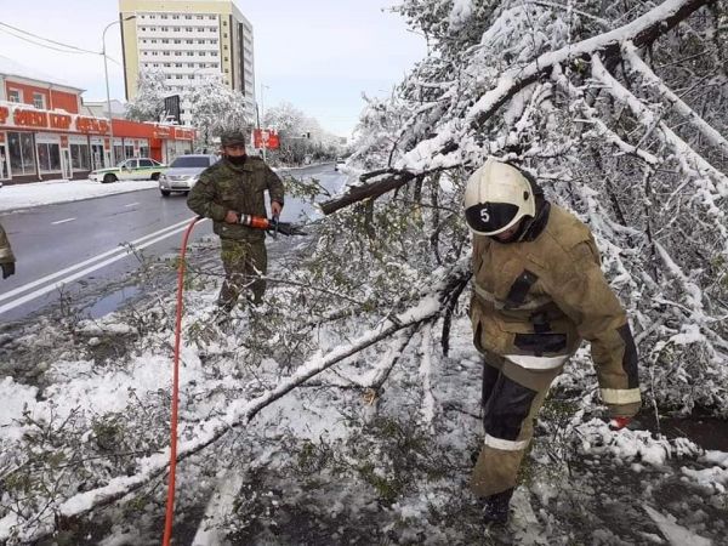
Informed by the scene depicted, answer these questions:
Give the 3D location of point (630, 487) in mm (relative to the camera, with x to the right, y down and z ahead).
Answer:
(1418, 1140, 3105)

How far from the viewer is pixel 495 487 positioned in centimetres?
263

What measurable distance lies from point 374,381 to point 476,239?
114cm

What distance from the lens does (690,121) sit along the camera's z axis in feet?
11.2

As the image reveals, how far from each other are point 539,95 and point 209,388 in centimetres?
277

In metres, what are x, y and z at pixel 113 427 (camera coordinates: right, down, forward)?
(-1.39, 0.86, 3.23)

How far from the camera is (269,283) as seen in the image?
397cm

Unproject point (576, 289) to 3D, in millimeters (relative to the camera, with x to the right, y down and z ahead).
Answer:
(827, 64, 2266)

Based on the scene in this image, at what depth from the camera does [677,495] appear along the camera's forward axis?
3027 mm

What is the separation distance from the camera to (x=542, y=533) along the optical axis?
272cm

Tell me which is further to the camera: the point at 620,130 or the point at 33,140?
the point at 33,140

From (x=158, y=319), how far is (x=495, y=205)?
3.22 metres

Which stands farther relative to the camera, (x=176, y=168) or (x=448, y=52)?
(x=176, y=168)

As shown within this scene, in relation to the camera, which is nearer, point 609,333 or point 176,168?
point 609,333

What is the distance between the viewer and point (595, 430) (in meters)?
3.58

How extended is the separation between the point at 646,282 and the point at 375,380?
5.48ft

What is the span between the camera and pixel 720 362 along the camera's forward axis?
3.22m

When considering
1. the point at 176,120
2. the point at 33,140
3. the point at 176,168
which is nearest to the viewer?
the point at 176,168

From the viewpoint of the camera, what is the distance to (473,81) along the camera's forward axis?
357 centimetres

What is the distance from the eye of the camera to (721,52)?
409cm

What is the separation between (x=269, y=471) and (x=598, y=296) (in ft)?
6.55

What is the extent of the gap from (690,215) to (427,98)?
207 centimetres

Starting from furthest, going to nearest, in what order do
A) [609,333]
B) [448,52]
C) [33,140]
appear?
[33,140] → [448,52] → [609,333]
